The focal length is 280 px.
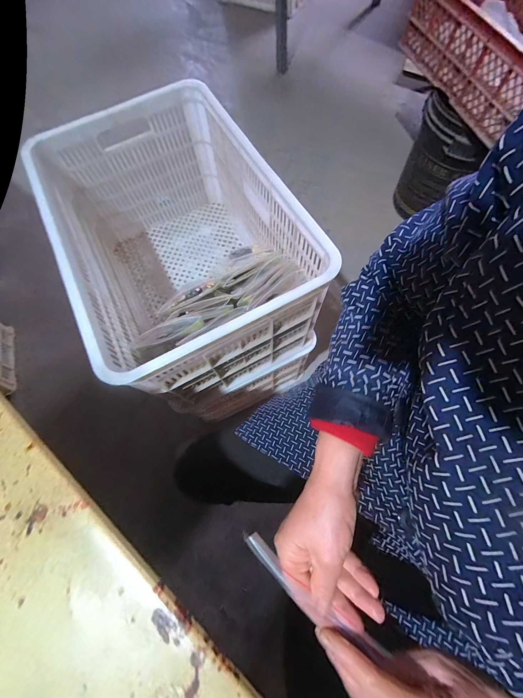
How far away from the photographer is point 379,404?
26.2 centimetres

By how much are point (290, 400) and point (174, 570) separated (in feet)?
2.545

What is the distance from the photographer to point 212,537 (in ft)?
3.002

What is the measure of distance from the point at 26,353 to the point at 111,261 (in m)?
0.665

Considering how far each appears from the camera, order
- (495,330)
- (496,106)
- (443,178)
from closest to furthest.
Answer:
(495,330)
(496,106)
(443,178)

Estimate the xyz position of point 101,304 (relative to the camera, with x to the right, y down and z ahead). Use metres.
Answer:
(-0.301, -0.084, 0.524)

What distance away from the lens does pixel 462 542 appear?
0.535ft

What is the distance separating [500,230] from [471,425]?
0.355ft

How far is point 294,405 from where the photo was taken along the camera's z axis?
1.508ft

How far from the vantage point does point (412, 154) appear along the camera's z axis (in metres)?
0.987

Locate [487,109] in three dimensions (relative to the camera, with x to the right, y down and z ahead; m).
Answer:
(0.624, -0.660, 0.767)

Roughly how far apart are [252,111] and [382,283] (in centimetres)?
190.5

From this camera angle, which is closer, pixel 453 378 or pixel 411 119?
pixel 453 378

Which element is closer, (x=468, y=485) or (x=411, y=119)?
(x=468, y=485)

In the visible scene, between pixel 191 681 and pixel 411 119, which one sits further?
pixel 411 119

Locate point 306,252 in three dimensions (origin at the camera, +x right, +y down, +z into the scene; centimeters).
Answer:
(8.8, -18.8, 54.0)

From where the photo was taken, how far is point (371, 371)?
0.267m

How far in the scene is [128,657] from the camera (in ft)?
0.708

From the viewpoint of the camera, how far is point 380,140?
159.5cm

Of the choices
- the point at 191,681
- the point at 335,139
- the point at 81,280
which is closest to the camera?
the point at 191,681

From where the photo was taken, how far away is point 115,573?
0.767ft

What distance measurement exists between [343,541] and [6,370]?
1257 mm

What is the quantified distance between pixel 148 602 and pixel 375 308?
33.4cm
